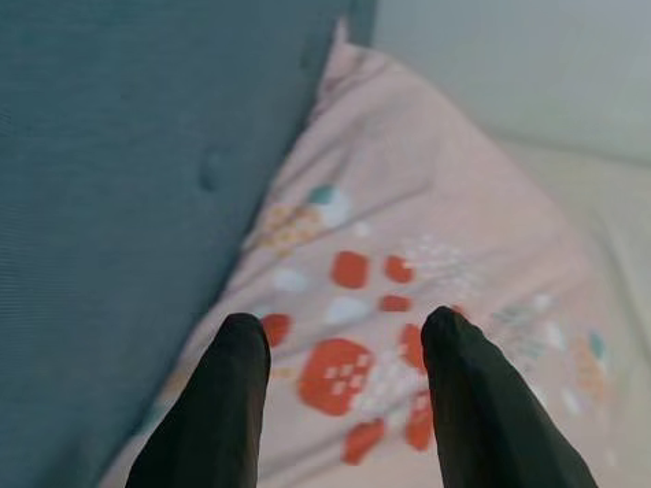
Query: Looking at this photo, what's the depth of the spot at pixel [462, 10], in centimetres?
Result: 88.3 cm.
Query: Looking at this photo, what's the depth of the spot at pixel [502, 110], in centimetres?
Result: 94.7 cm.
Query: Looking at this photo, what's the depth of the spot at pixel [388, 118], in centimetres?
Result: 50.3 cm.
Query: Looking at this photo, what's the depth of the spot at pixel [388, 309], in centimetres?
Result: 33.8 cm.
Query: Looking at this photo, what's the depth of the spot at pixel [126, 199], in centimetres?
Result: 22.8 cm.
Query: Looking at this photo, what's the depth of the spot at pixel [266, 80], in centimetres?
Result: 38.9 cm.
